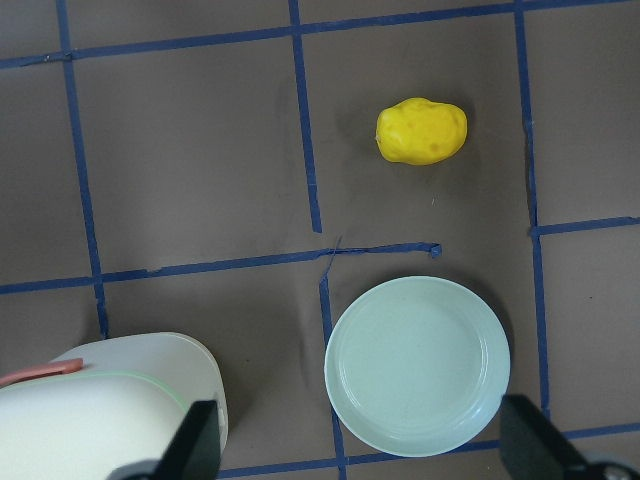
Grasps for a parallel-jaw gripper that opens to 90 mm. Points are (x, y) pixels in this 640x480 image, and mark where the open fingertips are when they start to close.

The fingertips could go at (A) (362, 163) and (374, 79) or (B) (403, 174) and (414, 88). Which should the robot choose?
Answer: B

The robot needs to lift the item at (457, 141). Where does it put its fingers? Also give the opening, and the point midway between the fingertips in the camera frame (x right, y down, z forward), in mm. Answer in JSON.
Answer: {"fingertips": [[418, 174], [420, 90]], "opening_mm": 86, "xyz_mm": [101, -111, 481]}

